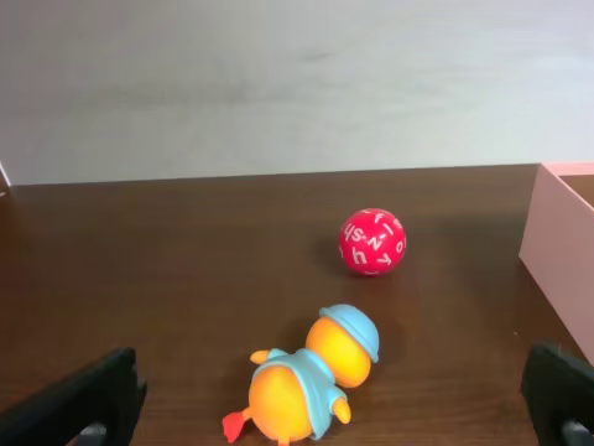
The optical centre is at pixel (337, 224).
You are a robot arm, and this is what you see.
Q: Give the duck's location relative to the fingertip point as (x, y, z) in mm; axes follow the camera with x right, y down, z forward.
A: (-24, 68, 143)
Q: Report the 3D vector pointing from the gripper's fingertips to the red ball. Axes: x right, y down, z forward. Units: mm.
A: (34, -18, 274)
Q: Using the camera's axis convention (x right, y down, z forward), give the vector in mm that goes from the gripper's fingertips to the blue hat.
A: (11, 33, 191)
